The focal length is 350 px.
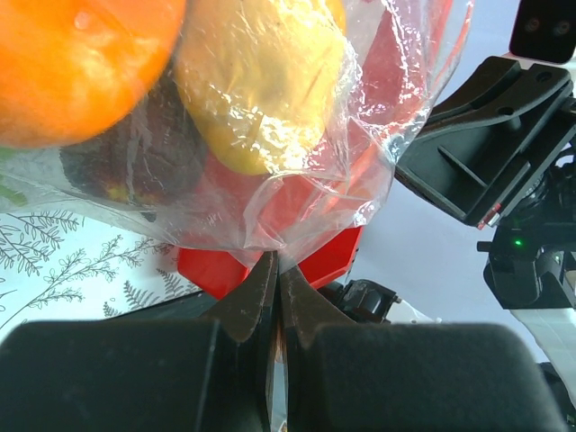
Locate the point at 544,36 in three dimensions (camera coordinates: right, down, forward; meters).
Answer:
(0.170, -0.118, 0.226)

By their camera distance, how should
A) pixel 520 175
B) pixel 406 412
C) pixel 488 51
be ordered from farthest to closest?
pixel 488 51, pixel 520 175, pixel 406 412

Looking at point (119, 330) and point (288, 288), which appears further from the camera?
point (288, 288)

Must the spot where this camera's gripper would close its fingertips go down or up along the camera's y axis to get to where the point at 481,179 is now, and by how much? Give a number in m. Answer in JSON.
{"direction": "up", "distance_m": 0.042}

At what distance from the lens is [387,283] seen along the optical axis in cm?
82.6

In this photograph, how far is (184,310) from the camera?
33.2 cm

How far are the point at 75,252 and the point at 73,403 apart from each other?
0.215 m

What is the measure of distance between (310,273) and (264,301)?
35.0cm

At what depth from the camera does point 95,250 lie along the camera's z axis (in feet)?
0.742

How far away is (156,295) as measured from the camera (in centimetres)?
29.1

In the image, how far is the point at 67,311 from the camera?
224 mm

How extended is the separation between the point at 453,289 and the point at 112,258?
72.4cm

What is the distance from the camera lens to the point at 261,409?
0.071 metres

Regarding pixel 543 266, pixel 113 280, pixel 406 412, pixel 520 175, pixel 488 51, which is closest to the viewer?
pixel 406 412

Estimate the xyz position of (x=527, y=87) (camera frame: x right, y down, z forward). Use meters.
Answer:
(0.145, -0.077, 0.205)

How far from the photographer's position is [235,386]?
49 millimetres

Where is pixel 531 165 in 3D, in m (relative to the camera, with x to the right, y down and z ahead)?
(0.153, -0.033, 0.214)

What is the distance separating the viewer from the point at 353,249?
491 mm

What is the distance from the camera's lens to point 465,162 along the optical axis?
0.212m

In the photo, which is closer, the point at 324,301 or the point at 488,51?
the point at 324,301

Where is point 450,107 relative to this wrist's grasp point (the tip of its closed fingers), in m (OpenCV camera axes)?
(0.105, -0.086, 0.064)

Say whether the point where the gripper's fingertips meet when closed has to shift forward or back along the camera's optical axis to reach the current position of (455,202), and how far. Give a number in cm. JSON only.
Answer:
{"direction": "forward", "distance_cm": 6.9}

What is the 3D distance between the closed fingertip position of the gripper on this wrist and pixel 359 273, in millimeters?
742

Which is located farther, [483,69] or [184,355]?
[483,69]

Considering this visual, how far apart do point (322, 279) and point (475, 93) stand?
10.22 inches

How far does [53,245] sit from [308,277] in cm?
27.9

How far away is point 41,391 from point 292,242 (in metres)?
0.107
